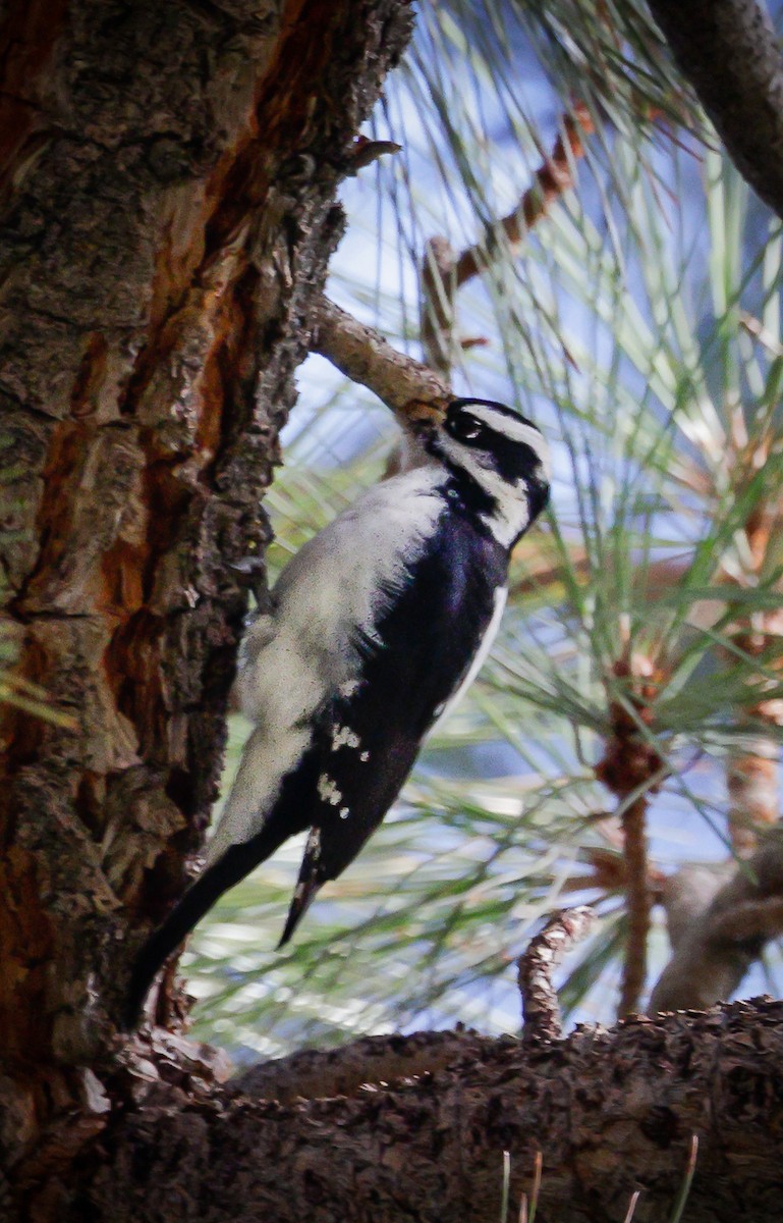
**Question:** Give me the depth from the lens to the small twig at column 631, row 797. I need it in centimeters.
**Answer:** 60.4cm from the camera.

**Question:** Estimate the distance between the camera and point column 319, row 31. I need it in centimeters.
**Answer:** Somewhere near 54.5cm.

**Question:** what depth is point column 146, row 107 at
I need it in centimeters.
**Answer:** Estimated at 53.4cm.

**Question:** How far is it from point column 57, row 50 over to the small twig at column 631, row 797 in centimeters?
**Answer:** Estimated: 26.9cm.

